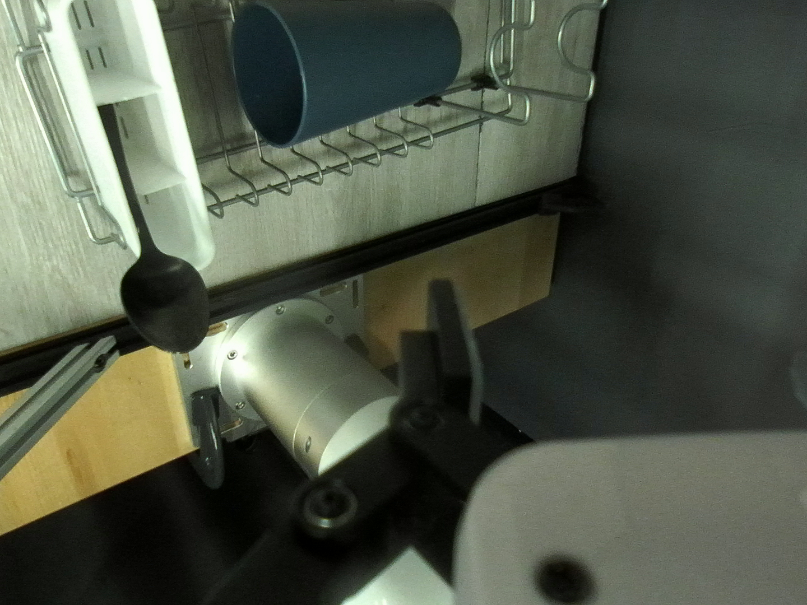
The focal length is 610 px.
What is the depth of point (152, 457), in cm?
53.2
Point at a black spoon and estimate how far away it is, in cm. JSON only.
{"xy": [164, 293], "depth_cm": 30.1}
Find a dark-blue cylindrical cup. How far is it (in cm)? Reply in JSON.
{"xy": [340, 59], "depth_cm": 37.1}
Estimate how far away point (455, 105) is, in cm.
54.4
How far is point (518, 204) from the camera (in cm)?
65.5
